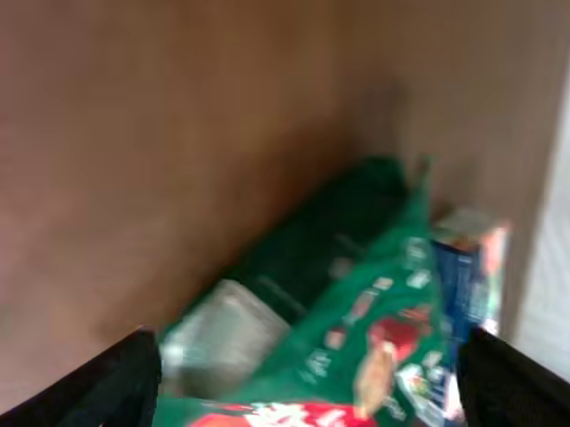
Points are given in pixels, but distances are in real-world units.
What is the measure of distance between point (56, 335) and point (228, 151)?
116 mm

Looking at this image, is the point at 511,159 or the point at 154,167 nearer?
the point at 154,167

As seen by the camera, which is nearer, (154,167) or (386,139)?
(154,167)

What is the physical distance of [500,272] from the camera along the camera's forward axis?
0.360 m

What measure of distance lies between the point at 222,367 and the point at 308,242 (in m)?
0.077

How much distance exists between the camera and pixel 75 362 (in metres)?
0.189

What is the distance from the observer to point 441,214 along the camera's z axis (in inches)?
14.32

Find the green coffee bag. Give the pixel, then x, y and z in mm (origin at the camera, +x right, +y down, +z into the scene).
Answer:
(328, 320), at (22, 53, 189)

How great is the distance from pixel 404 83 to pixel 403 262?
0.455 ft

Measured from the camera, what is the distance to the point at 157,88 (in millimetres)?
174

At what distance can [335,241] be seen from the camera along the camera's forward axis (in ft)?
0.680

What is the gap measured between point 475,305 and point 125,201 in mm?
309

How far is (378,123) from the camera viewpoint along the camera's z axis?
26.9 cm

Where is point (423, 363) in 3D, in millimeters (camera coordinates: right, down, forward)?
(106, 115, 286)

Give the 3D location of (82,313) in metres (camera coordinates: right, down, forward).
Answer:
(-0.093, 0.046, 0.184)

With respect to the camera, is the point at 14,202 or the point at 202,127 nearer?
the point at 14,202

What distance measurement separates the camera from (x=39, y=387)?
18.3 centimetres

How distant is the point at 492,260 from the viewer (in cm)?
34.0
